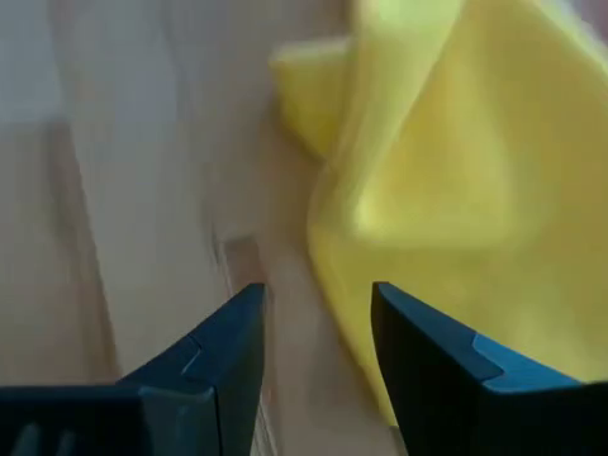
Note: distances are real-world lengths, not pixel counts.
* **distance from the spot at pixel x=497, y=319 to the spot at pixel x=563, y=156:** 0.075 m
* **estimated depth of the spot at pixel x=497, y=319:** 0.171 m
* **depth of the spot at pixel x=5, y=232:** 0.130 m
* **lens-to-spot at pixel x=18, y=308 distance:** 0.126 m
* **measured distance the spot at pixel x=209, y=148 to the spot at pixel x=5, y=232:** 0.075 m
